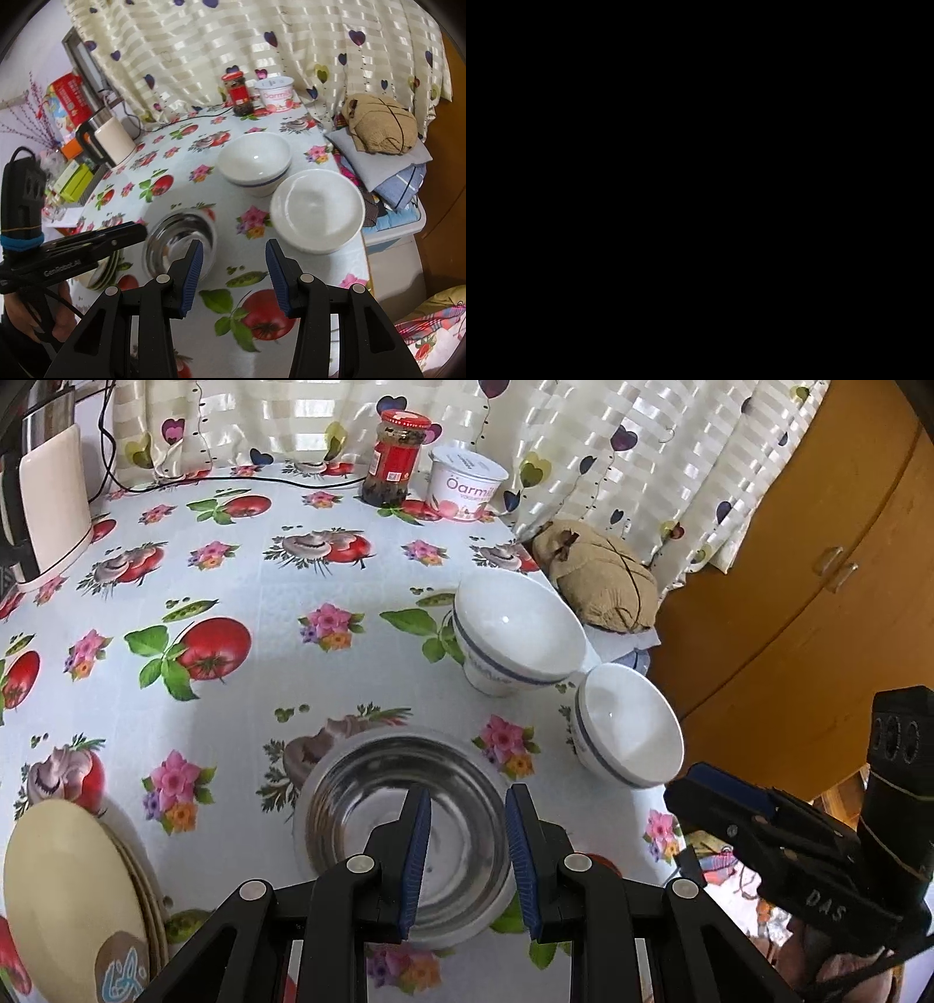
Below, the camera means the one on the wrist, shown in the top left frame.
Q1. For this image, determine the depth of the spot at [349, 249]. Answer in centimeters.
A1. The range from the camera to the spot at [349, 249] is 19.0cm.

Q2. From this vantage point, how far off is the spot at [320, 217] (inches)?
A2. The spot at [320, 217] sits 8.5in from the camera.

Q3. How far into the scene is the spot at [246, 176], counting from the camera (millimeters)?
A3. The spot at [246, 176] lies at roughly 280mm from the camera.

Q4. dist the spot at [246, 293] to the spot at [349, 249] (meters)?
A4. The real-world distance between the spot at [246, 293] and the spot at [349, 249] is approximately 0.145m.

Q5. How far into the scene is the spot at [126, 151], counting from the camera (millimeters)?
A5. Relative to the camera, the spot at [126, 151] sits at a depth of 576mm.

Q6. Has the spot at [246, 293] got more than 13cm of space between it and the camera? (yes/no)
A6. yes

